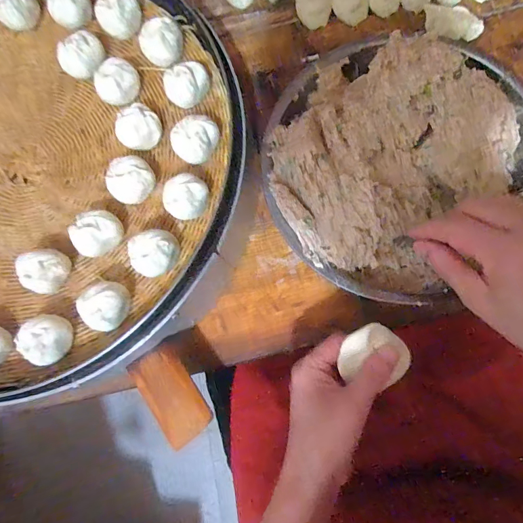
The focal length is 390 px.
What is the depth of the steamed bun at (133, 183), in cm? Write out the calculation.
Edge pixels: (104, 180), (155, 180)
Actual span ≈ 4.8 cm
Apparent span = 155 − 104 = 51 px
Depth = focal length × actual span / apparent span = 390 × 4.8 / 51 = 36.7 cm
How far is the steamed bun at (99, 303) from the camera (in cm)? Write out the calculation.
Edge pixels: (75, 306), (130, 306)
Actual span ≈ 4.8 cm
Apparent span = 130 − 75 = 55 px
Depth = focal length × actual span / apparent span = 390 × 4.8 / 55 = 34.0 cm
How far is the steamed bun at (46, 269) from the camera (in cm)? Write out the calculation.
Edge pixels: (14, 266), (72, 266)
Actual span ≈ 5.3 cm
Apparent span = 72 − 14 = 58 px
Depth = focal length × actual span / apparent span = 390 × 5.3 / 58 = 35.6 cm
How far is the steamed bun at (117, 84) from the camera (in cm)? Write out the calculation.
Edge pixels: (116, 57), (116, 106)
Actual span ≈ 5.0 cm
Apparent span = 106 − 57 = 49 px
Depth = focal length × actual span / apparent span = 390 × 5.0 / 49 = 39.8 cm
